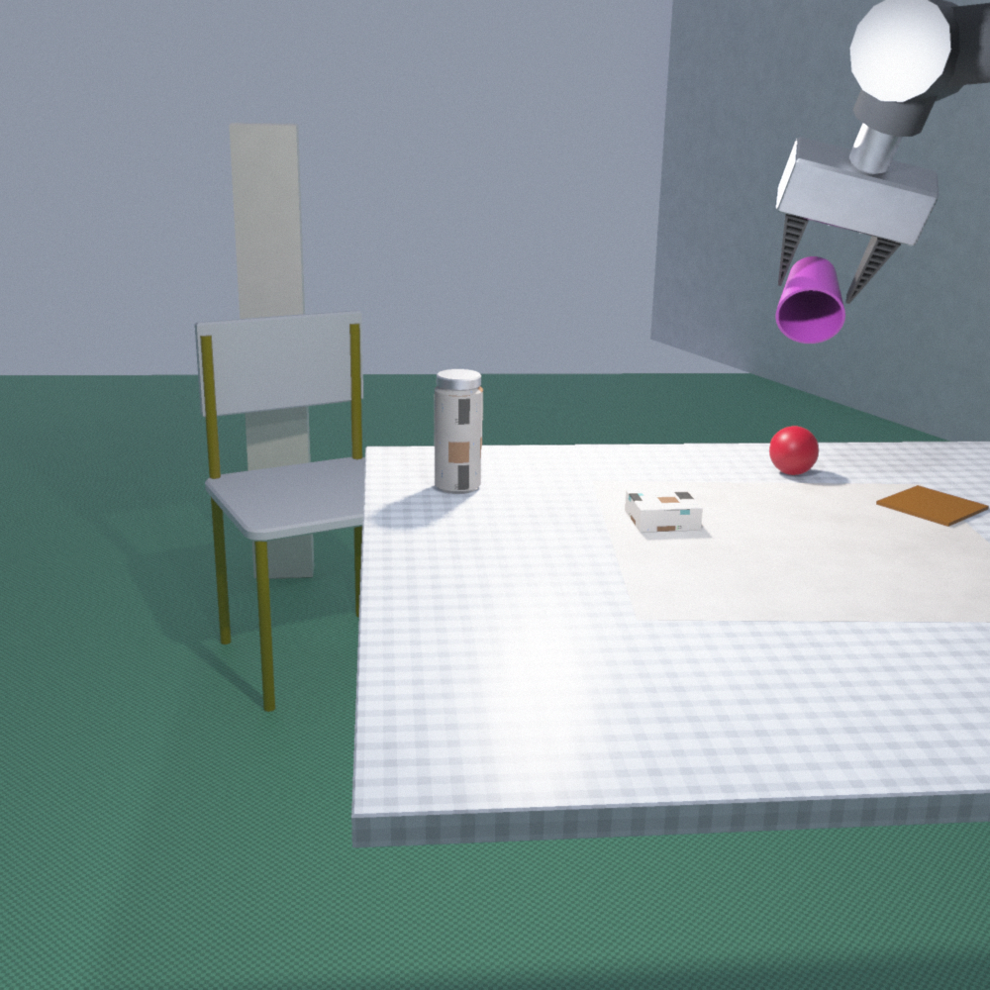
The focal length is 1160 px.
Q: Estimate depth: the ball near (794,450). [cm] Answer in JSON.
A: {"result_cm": 155}
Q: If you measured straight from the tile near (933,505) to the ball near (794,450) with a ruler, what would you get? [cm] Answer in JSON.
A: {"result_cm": 19}
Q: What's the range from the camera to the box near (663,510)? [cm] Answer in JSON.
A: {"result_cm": 137}
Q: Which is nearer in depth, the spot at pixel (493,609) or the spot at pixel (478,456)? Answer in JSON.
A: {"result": "spot at pixel (493,609)"}
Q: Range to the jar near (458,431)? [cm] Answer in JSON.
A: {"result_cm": 146}
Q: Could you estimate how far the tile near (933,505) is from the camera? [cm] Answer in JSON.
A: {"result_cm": 147}
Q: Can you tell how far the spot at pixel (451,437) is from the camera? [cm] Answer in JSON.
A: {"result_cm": 146}
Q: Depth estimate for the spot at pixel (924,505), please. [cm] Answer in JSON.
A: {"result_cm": 147}
